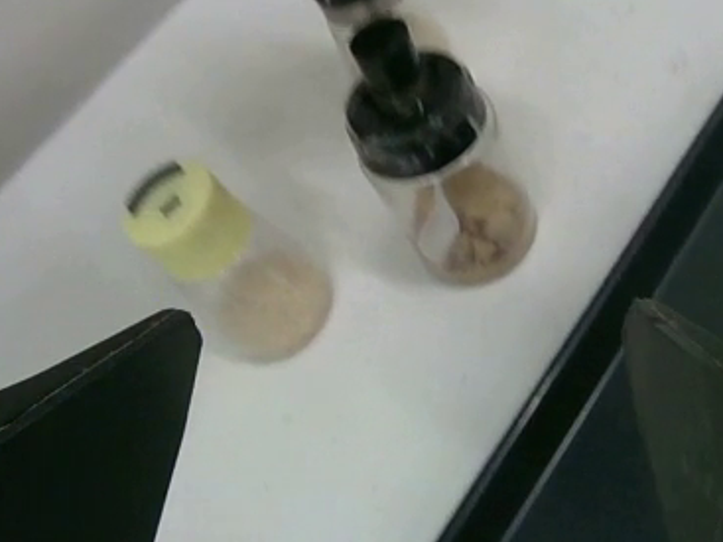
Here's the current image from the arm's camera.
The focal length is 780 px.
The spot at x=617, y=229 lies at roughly 0.372 metres from the camera.
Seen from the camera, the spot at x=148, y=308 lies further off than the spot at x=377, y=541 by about 0.133 metres.
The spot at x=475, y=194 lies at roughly 0.343 metres from the camera.
